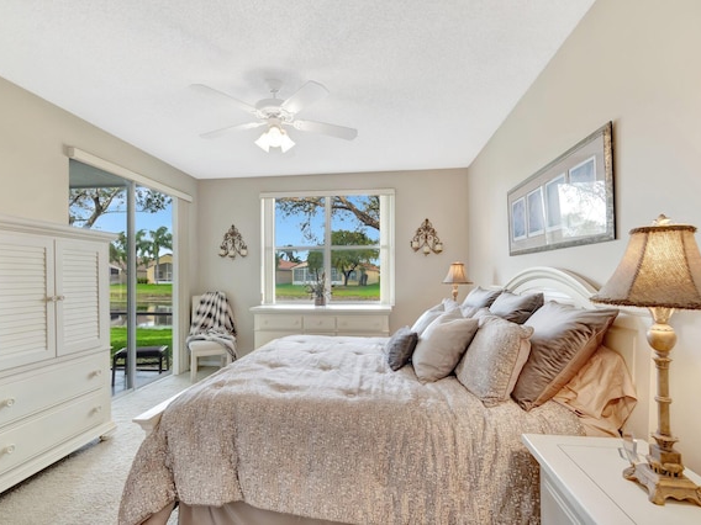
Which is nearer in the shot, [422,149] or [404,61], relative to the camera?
[404,61]

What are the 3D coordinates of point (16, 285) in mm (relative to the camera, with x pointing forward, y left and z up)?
(1898, 1889, -129)

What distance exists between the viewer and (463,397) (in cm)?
151

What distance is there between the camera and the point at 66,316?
7.21 ft

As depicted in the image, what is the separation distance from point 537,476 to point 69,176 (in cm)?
358

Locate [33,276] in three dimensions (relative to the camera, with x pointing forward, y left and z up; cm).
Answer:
(199, 188, -8)

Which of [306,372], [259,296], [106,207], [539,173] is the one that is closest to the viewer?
[306,372]

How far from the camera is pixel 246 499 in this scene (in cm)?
139

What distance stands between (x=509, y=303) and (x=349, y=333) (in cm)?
221

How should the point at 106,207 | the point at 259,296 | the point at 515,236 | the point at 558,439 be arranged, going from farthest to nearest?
the point at 259,296 > the point at 106,207 > the point at 515,236 > the point at 558,439

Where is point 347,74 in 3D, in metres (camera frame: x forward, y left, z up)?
(2.18, 0.02, 1.19)

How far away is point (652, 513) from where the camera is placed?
2.86 ft

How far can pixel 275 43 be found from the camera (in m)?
1.87

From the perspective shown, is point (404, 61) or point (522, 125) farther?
point (522, 125)

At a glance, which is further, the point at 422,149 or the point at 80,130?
the point at 422,149

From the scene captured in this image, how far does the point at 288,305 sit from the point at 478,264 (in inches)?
93.6

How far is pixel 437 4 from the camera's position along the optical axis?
1633 millimetres

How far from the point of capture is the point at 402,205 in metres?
4.34

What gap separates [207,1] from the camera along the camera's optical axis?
1.58 metres

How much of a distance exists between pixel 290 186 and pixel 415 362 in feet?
10.6

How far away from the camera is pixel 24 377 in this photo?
192cm

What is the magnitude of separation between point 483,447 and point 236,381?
113 centimetres

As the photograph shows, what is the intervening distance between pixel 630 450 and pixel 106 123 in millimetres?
3783
